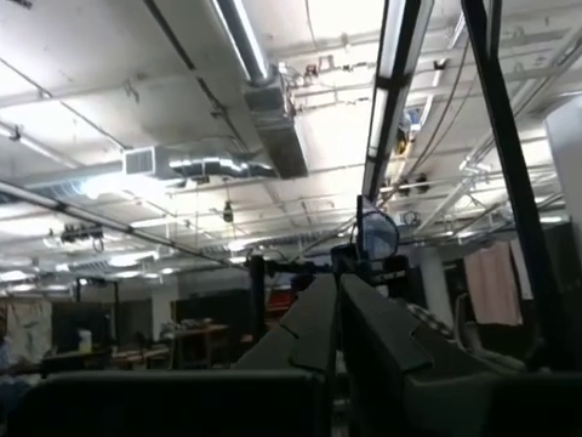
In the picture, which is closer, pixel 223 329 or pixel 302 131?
pixel 302 131

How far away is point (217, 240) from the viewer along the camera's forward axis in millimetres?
5315

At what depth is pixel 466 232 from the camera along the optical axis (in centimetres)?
501.1

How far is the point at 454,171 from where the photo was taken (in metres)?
4.581

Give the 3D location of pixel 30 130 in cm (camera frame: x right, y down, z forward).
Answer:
(-204.4, -69.0, 312.1)

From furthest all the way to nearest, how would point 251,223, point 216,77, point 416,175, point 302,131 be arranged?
point 251,223 > point 416,175 > point 302,131 > point 216,77

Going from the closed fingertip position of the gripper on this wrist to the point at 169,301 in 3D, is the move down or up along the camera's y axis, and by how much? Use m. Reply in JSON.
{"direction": "down", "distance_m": 1.033}

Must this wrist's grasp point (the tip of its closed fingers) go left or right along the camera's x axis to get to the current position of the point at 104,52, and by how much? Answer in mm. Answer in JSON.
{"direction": "left", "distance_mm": 1172}

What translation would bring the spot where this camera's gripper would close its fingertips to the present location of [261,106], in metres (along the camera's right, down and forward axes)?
(-0.212, -0.772, 2.541)

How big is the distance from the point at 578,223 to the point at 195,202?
3.920m

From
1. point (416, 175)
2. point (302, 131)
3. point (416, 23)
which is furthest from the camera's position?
point (416, 175)

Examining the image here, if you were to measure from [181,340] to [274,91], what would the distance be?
346.5cm

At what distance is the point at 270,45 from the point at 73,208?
2.817m

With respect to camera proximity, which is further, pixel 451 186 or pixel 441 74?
pixel 451 186

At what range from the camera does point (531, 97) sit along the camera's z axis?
3.071 metres

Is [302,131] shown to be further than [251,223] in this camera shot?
No

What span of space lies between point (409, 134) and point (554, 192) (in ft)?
7.239

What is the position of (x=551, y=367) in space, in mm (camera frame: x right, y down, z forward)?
(474, 271, 693)

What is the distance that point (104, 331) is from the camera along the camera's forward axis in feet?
15.425

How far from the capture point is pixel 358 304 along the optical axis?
0.277ft

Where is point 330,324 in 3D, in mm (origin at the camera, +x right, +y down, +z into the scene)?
(7, 20, 74)

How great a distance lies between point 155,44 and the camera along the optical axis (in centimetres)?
244.9

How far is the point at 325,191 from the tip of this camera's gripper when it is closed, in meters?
4.653

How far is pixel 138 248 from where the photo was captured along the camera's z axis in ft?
17.195

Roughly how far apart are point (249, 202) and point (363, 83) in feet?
7.846

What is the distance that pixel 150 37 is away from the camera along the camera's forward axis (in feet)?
7.858

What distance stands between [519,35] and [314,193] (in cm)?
267.8
